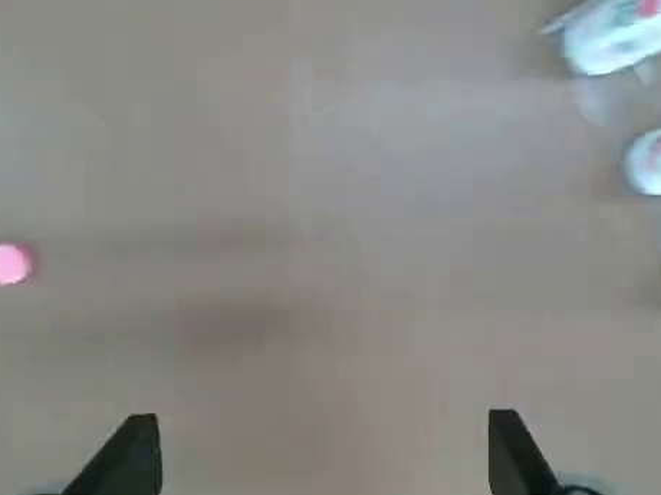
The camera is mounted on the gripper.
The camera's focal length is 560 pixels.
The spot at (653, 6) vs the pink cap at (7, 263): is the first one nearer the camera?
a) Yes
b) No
a)
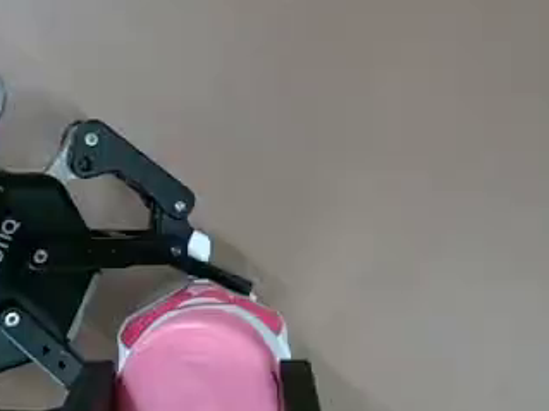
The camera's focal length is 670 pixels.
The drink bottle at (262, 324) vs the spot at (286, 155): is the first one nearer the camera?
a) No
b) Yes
b)
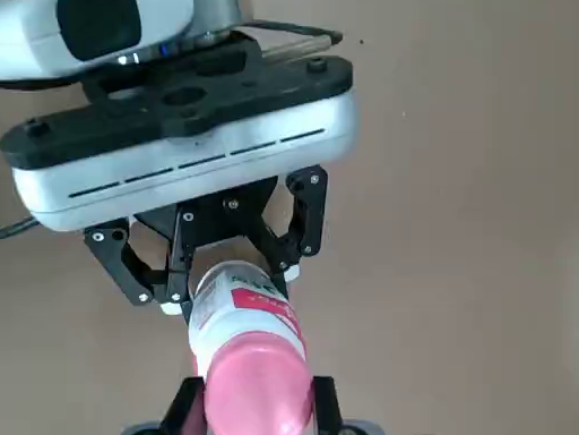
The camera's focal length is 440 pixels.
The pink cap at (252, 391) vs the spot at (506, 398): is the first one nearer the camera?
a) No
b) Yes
b)
